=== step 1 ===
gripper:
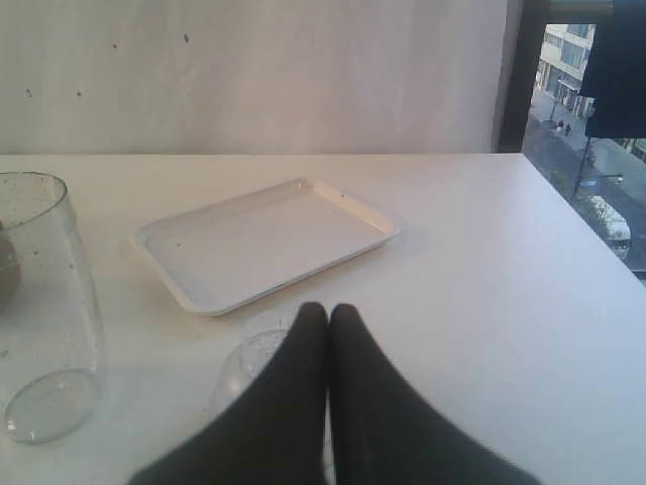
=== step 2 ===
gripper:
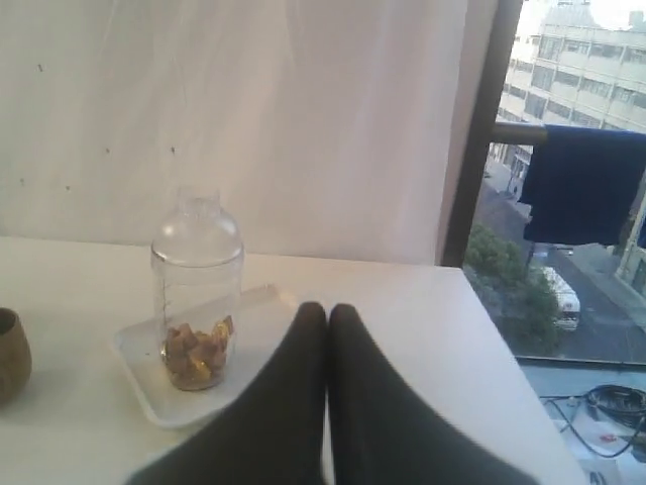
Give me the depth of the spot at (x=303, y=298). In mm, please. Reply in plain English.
Approximately 704 mm.
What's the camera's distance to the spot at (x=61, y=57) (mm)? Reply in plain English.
It's about 707 mm away.
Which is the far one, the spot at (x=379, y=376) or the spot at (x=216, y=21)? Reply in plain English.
The spot at (x=216, y=21), by depth.
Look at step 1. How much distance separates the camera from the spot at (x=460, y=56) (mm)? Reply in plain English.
It's about 673 mm away.
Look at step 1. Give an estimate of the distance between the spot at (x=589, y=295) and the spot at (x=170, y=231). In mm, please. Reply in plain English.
About 409 mm.
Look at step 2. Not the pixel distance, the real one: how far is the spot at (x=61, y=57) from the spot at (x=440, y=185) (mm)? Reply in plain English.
Looks like 582 mm.
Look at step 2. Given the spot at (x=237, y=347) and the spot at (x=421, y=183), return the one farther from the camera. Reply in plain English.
The spot at (x=421, y=183) is the farther one.
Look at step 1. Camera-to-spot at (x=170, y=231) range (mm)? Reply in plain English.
About 532 mm from the camera.
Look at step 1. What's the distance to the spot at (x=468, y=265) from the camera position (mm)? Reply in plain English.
About 478 mm.
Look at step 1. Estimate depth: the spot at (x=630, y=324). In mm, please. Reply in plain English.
I'd say 401 mm.
